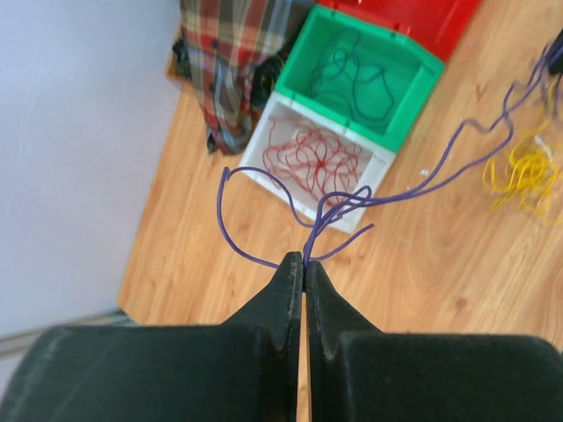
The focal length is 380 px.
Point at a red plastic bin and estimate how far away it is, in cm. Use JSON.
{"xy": [433, 21], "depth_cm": 44.8}
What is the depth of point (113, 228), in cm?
71.9
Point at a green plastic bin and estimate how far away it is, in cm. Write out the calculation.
Position in the image: (361, 74)
Endpoints: (296, 40), (423, 106)
Apparent size = √((423 − 296)² + (106 − 40)²) = 143 px
Real size ≈ 18.6 cm
Depth = focal length × real size / apparent size = 380 × 18.6 / 143 = 49.4 cm
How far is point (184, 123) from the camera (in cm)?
70.5
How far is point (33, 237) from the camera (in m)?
0.60
